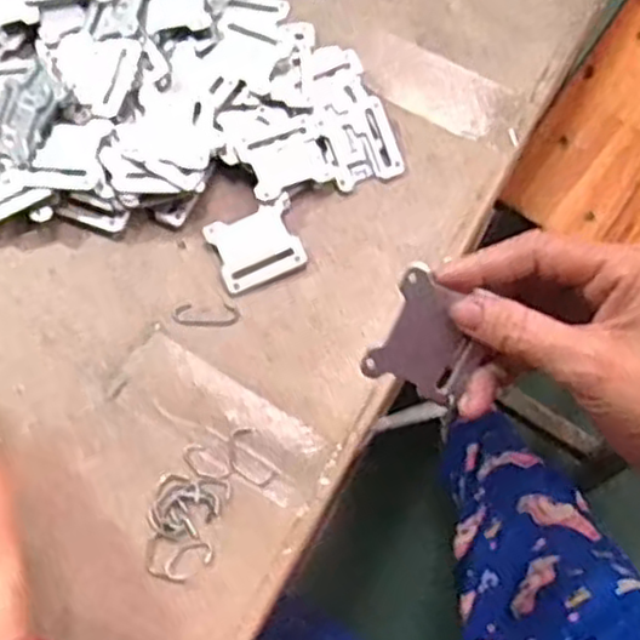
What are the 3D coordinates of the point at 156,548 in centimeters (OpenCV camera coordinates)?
(-8.6, 12.1, 46.0)

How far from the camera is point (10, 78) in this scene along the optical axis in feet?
1.690

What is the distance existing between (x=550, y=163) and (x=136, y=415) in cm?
41.7

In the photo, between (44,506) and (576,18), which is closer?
(44,506)

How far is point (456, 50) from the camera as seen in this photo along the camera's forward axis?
1.826ft

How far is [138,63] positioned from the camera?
19.93 inches

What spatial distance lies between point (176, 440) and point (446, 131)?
251mm

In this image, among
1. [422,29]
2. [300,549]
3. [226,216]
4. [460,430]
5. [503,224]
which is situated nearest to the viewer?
[300,549]

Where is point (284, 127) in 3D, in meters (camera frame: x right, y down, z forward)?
(-0.022, -0.116, 0.515)

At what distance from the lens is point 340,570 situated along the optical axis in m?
1.139

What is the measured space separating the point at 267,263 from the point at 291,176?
0.055 meters

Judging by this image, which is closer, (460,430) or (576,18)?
(576,18)

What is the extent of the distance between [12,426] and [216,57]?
0.245 meters

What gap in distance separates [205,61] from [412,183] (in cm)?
14.6

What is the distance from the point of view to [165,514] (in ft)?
1.522

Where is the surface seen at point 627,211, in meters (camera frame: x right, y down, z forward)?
(0.253, -0.089, 0.692)

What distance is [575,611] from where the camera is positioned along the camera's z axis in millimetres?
624

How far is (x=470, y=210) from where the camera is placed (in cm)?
51.6

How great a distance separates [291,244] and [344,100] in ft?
0.327

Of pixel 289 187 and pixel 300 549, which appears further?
pixel 289 187

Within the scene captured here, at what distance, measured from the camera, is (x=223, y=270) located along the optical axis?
50.2 centimetres

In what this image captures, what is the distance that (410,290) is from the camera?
331mm

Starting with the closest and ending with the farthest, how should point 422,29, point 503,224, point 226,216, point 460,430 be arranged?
point 226,216
point 422,29
point 503,224
point 460,430
